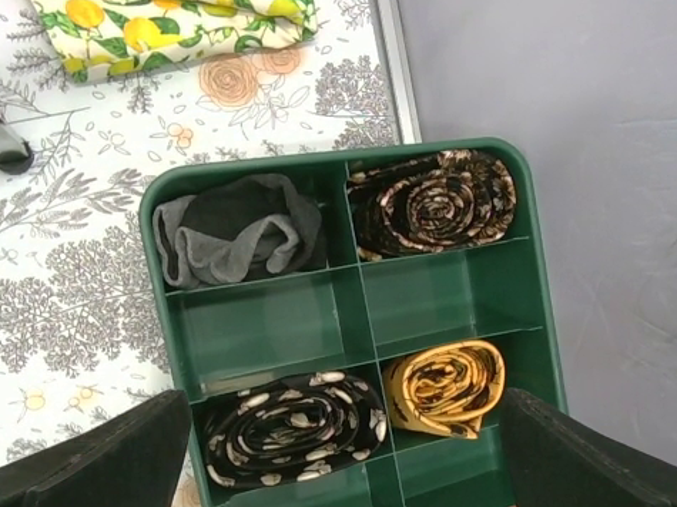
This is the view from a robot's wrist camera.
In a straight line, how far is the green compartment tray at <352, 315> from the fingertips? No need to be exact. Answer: Looks like 0.22 m.
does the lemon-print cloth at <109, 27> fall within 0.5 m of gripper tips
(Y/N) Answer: Y
